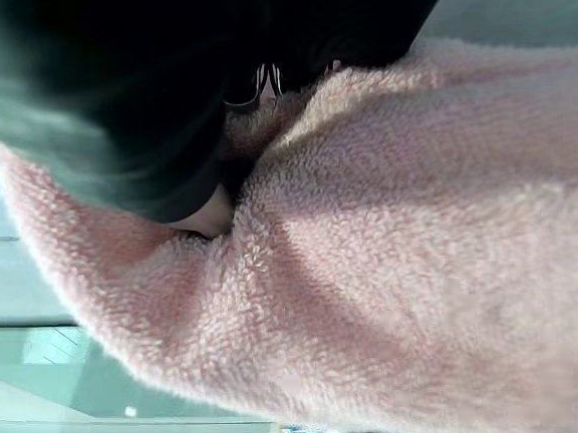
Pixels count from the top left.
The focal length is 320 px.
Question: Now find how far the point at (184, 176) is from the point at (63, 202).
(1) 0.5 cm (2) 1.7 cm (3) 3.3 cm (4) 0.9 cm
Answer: 3

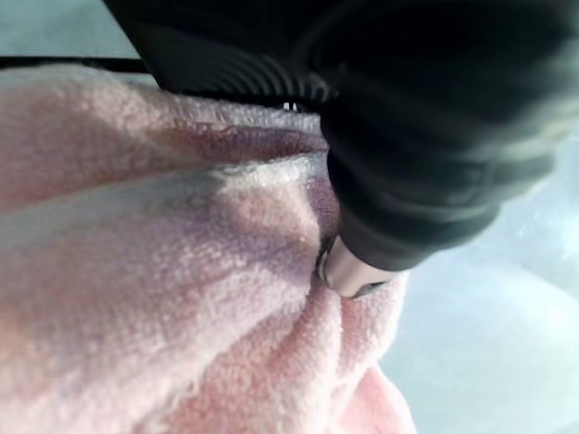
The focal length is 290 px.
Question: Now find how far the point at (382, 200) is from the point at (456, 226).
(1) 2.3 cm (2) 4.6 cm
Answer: 1

